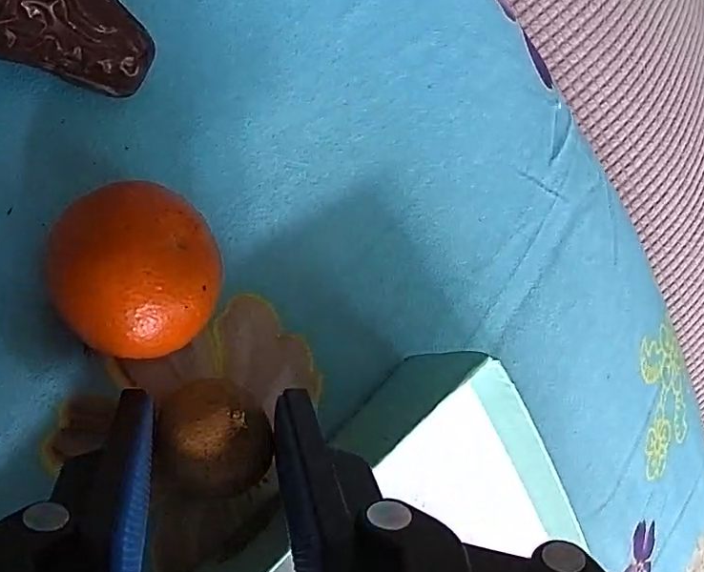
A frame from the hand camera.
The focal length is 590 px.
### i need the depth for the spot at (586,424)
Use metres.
~0.224 m.

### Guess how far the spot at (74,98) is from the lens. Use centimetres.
~11.8 cm.

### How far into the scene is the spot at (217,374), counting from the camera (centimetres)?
~13.4 cm.

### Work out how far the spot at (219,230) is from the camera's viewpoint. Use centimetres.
~13.8 cm.

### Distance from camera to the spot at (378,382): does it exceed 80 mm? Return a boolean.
True

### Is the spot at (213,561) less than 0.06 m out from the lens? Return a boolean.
False

